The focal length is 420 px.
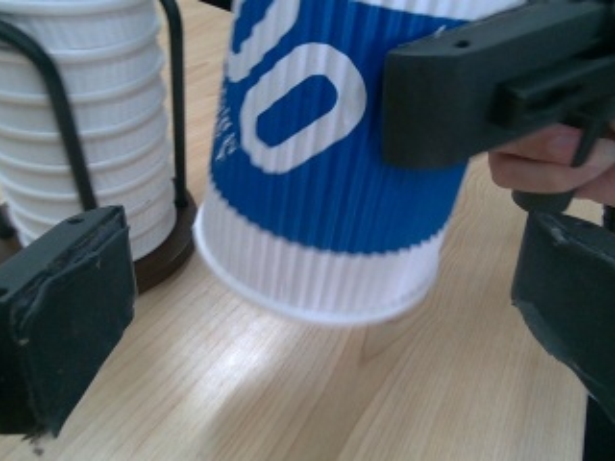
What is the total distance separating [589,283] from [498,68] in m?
0.041

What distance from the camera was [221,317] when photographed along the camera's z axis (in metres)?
0.210

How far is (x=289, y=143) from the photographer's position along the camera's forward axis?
0.286 ft

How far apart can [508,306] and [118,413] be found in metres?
0.214

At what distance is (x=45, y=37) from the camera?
132 mm

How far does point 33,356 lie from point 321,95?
6.6cm

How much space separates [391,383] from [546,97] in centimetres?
15.6

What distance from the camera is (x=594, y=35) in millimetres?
79

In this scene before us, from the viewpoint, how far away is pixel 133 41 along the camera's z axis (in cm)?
15.3

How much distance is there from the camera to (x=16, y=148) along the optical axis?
15.9cm

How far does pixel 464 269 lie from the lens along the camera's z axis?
0.870ft

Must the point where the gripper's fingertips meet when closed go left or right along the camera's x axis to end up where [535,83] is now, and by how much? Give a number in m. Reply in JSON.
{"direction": "right", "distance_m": 0.033}

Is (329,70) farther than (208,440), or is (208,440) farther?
(208,440)

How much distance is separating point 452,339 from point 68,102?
20.7cm

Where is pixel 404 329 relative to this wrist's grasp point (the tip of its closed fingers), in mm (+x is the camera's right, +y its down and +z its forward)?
(44, 51, 112)

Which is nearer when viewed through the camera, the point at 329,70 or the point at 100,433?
the point at 329,70

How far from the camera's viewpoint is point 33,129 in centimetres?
15.2

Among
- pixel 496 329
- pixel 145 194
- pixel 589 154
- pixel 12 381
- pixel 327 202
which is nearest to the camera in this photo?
pixel 12 381

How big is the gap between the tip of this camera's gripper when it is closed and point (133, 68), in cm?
11.0

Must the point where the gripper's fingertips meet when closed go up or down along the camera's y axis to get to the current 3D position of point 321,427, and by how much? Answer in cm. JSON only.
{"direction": "down", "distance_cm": 8.2}

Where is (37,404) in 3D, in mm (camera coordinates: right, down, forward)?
(-42, 27, 64)

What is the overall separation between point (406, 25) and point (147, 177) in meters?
0.151

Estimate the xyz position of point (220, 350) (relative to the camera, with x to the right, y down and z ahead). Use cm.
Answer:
(-4.2, 5.7, 19.7)

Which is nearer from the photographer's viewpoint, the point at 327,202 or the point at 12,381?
the point at 12,381

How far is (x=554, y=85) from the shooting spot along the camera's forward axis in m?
0.075

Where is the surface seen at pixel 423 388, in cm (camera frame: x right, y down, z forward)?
(5.5, 7.6, 20.0)

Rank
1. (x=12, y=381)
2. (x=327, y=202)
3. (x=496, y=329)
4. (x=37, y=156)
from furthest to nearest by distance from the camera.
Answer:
(x=496, y=329) → (x=37, y=156) → (x=327, y=202) → (x=12, y=381)
